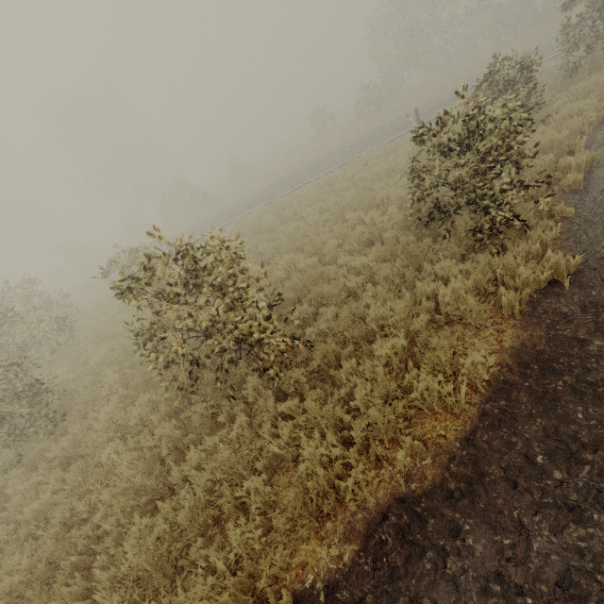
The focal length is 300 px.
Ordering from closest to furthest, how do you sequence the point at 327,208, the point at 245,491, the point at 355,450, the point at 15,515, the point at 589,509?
the point at 589,509
the point at 355,450
the point at 245,491
the point at 15,515
the point at 327,208

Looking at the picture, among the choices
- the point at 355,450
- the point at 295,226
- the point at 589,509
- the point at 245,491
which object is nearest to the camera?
the point at 589,509

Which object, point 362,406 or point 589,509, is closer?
point 589,509

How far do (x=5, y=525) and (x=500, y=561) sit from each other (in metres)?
7.65

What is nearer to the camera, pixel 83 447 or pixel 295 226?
pixel 83 447

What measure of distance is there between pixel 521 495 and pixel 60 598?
209 inches

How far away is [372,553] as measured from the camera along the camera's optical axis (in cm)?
295

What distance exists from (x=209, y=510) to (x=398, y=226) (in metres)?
6.94

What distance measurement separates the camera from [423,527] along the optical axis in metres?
2.95

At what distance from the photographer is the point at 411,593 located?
263cm

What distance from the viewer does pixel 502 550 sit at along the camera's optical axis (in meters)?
2.59

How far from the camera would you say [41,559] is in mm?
4441

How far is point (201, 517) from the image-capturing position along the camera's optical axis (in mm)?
3830

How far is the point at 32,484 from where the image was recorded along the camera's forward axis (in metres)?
5.82

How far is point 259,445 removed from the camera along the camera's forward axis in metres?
4.12

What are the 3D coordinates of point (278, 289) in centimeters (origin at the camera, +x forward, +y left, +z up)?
(746, 57, 31)

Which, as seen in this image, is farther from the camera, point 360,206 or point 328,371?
point 360,206

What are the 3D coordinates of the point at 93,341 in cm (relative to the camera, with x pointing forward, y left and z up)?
(1121, 773, -145)

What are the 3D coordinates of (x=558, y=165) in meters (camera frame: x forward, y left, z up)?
(7.10, -6.03, 3.21)

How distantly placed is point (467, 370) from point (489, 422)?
60 centimetres

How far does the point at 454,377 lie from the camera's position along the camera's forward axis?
4.04 meters
